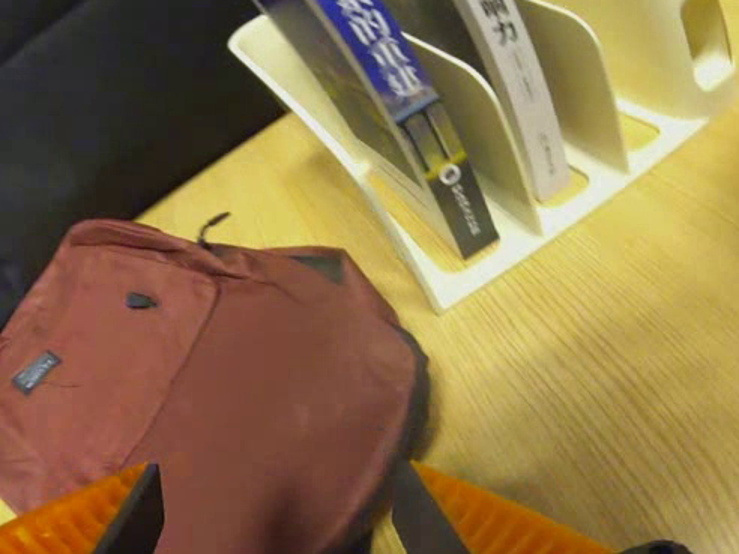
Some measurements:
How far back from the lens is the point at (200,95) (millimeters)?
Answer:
Maybe 600 millimeters.
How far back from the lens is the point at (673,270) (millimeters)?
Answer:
Maybe 260 millimeters.
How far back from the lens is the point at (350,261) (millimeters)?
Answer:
Maybe 308 millimeters.
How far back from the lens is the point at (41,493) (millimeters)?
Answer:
Maybe 272 millimeters.
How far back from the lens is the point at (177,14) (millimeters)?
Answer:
Maybe 494 millimeters.
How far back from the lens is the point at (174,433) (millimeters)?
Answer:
Maybe 284 millimeters.
